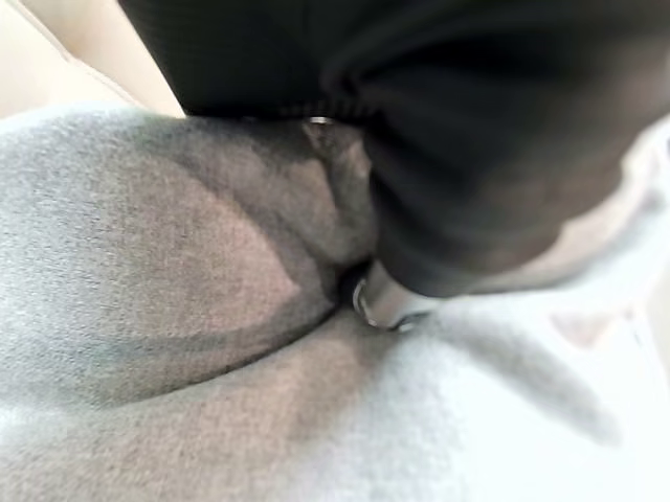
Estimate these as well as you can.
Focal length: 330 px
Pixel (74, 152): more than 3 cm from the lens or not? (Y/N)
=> Y
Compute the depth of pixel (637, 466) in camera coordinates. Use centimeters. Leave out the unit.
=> 7.5
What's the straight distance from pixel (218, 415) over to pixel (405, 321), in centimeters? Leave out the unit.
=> 5.7
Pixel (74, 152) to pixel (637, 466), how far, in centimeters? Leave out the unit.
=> 14.9
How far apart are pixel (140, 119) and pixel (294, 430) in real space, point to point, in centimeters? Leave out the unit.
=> 8.7
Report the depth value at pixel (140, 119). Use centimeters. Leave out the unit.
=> 8.0
